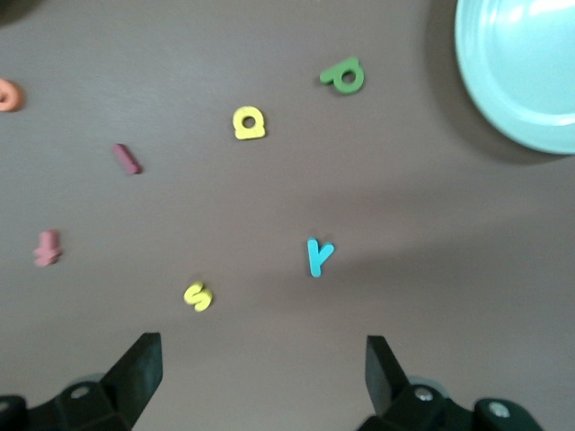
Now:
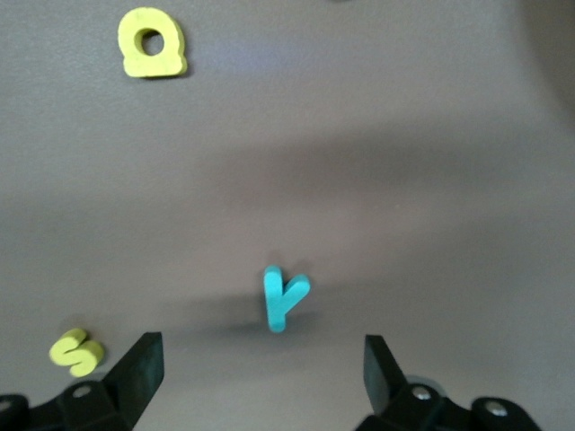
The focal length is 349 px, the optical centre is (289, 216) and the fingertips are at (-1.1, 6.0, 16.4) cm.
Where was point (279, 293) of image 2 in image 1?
[316, 253]
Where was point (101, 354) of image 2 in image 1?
[211, 296]
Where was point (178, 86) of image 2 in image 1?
[260, 142]
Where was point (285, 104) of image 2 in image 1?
[315, 149]
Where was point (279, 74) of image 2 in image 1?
[312, 134]
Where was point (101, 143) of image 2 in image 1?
[219, 173]
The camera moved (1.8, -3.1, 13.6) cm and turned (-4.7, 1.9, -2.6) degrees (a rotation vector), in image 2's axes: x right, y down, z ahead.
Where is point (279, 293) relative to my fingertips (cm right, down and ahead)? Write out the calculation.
In image 1: (316, 253)
Lens distortion: small
Without the rotation = (316, 253) rotated by (4.7, -1.9, 2.6) degrees = (303, 225)
Parallax in y = 225 - 293 = -68 px
Pixels from centre = 225 - 216 = 9 px
Depth = (focal length * move down - pixels from centre * move ahead) / parallax = (349 * (-3.1) - 9 * 13.6) / (-68) = (-1081.9 - 122.4) / (-68) = -1204.3 / (-68) = 17.7 cm
Right of the camera = (x - centre x) * depth / focal length = (279 - 289) * 17.7 / 349 = -0.5 cm
Down from the camera = (y - centre y) * depth / focal length = (293 - 216) * 17.7 / 349 = 3.9 cm
From the fingertips = (right, down, depth) - fingertips = (-0.5, 3.9, 17.7) - (-1.1, 6.0, 16.4) = (0.6, -2.1, 1.3) cm
Is that point where the fingertips would close? no
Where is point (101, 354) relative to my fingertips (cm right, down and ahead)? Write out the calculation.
In image 1: (211, 296)
Lens distortion: small
Without the rotation = (211, 296) rotated by (4.7, -1.9, 2.6) degrees = (197, 263)
Parallax in x = 197 - 101 = 96 px
Pixels from centre = 197 - 289 = -92 px
Depth = (focal length * move right - pixels from centre * move ahead) / parallax = (349 * 1.8 - (-92) * 13.6) / 96 = (628.2 - (-1251.2)) / 96 = 1879.4 / 96 = 19.6 cm
Right of the camera ≈ -10.7 cm
Down from the camera ≈ 7.8 cm
From the fingertips = (right, down, depth) - fingertips = (-10.7, 7.8, 19.6) - (-1.1, 6.0, 16.4) = (-9.6, 1.8, 3.2) cm
Is that point where the fingertips would close? no
